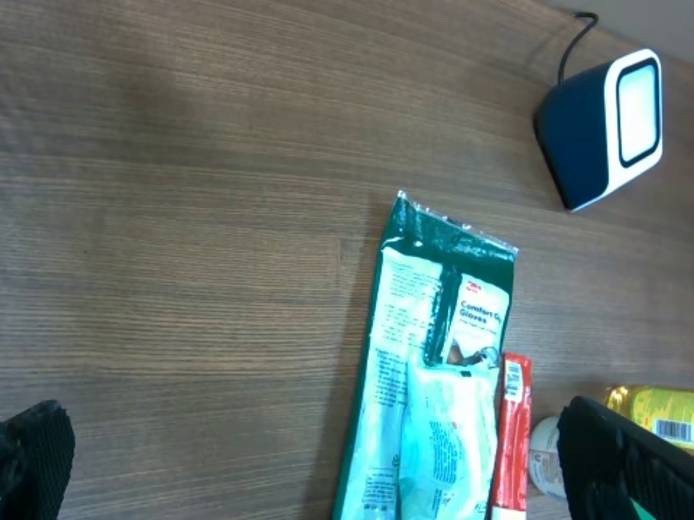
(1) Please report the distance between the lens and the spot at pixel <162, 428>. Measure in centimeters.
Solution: 27.8
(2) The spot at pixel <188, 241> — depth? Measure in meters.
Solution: 0.302
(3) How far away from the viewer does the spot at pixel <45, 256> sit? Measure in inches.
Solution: 10.4
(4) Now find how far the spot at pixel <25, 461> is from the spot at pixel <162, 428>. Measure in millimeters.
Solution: 221
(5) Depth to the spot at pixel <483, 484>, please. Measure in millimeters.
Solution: 322
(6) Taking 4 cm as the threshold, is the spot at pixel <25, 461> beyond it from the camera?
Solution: yes
